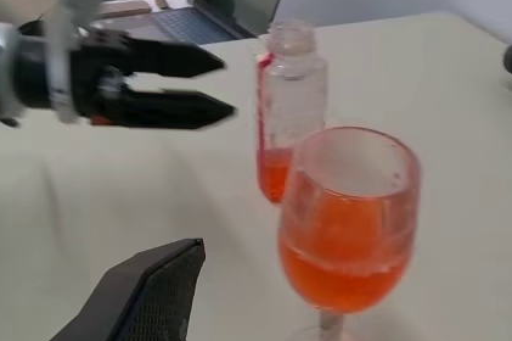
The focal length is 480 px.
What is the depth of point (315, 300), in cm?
23.5
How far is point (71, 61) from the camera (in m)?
0.301
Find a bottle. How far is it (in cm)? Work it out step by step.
Position in the image: (292, 71)
Endpoints: (258, 111), (325, 112)
Size in the image = sqrt((325 - 258)**2 + (112 - 111)**2) = 67 px
Physical size ~ 5.5 cm
Depth = focal length * physical size / size in the image = 480 * 5.5 / 67 = 39.4 cm
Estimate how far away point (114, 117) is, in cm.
31.9
